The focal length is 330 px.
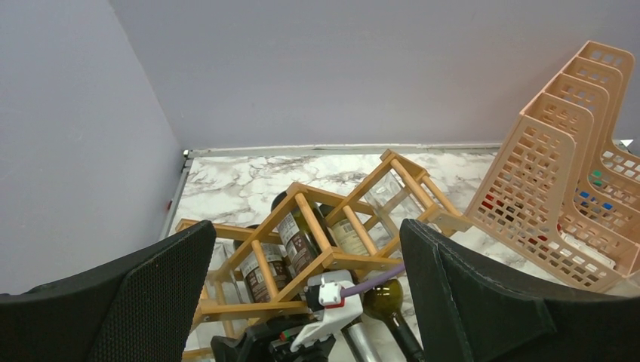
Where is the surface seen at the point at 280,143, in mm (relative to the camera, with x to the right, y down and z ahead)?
(-110, -106, 847)

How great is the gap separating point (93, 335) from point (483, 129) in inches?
35.25

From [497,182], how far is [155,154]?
0.705 metres

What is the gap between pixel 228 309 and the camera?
1.166 ft

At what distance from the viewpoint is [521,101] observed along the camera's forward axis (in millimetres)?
758

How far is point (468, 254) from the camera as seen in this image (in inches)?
3.94

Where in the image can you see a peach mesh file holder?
[570, 187]

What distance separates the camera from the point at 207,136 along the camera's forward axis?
0.826 meters

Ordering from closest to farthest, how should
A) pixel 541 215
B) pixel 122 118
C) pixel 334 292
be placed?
pixel 334 292 → pixel 541 215 → pixel 122 118

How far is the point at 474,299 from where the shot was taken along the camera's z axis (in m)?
0.080

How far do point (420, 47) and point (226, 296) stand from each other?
590mm

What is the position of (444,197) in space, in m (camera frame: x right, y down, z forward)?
(0.197, 0.021, 0.530)

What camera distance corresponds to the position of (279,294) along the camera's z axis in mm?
413

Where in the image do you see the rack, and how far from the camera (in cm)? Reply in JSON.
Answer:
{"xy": [332, 256], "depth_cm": 37.7}

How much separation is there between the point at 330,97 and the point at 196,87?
29.7 cm

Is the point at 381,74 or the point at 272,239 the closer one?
the point at 272,239

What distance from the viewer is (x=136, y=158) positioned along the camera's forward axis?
0.649 metres

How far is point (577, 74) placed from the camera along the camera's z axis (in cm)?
60.5

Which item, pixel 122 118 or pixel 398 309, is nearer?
pixel 398 309
